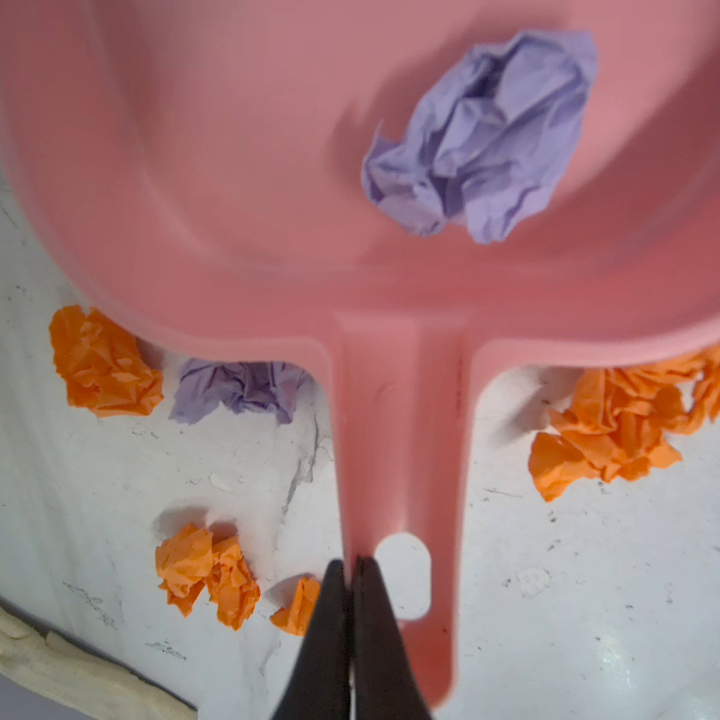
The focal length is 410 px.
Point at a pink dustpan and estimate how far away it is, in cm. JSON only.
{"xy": [187, 121], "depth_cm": 9.2}
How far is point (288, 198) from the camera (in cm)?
9.8
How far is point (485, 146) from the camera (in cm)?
7.2
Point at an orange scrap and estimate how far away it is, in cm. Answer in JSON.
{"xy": [627, 406], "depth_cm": 9.9}
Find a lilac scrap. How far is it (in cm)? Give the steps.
Location: (475, 166)
Edges: (443, 76), (550, 197)
Span in the image = sqrt((550 - 443)^2 + (197 - 76)^2) = 162 px
True span: about 2.8 cm
Depth = focal length * true span / span in the image = 410 * 2.8 / 162 = 7.1 cm
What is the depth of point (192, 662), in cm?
26.8
